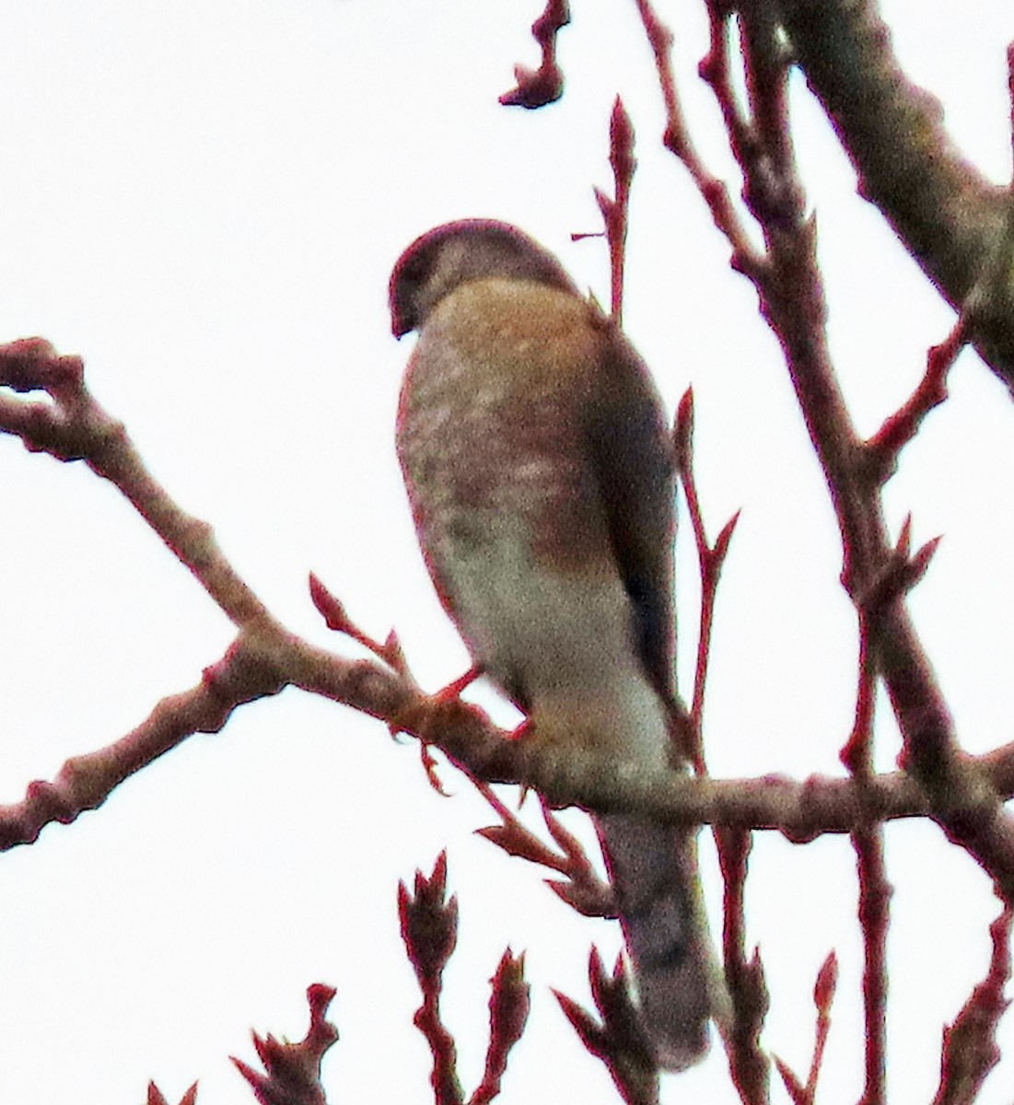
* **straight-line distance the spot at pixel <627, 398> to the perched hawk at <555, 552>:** 6 cm
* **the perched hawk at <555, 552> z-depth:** 96 cm
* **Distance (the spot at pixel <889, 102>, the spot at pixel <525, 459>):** 33 cm
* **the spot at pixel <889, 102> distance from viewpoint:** 66 cm
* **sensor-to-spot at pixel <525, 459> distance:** 96 cm
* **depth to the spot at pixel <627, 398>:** 96 cm
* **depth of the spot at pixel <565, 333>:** 99 cm
